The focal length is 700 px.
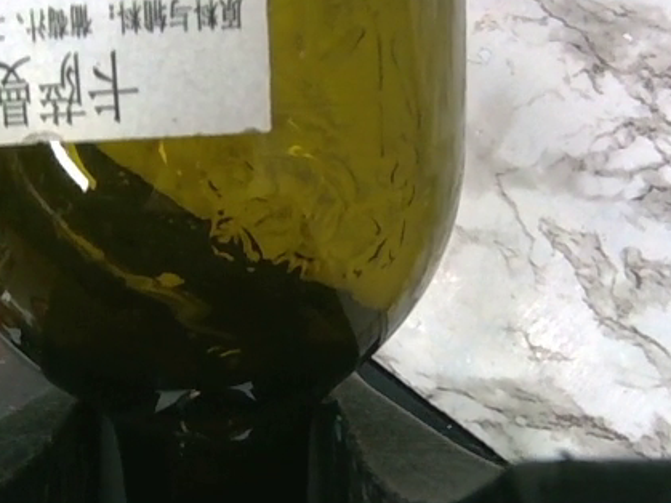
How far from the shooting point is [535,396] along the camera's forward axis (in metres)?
0.386

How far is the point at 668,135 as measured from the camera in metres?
0.345

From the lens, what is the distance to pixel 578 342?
1.230 feet

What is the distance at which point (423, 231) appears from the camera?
0.312 feet

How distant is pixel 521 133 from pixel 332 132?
296 mm

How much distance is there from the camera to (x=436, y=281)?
383mm

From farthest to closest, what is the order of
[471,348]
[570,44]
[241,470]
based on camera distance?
[471,348], [570,44], [241,470]

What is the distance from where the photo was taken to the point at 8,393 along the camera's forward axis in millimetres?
463

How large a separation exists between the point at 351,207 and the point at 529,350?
0.317 metres

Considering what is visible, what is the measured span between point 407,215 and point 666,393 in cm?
32.9

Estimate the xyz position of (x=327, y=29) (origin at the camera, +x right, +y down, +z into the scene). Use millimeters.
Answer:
(-1, -25, 78)

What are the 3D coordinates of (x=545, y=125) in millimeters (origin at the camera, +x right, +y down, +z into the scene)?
(101, -62, 355)

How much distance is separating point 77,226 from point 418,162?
43 mm

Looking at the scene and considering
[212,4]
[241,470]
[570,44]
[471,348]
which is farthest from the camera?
[471,348]

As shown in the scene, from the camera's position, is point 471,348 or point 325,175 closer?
point 325,175

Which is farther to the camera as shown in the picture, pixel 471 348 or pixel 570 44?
pixel 471 348

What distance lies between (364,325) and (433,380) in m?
0.314

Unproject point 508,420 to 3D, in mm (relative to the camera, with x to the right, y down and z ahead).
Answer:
(92, 92, 392)

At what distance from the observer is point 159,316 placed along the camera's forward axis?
8.1 cm

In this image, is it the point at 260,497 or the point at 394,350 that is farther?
the point at 394,350

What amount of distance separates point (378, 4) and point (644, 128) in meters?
0.301

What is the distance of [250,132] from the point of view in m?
0.076

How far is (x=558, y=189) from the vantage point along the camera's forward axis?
14.19 inches
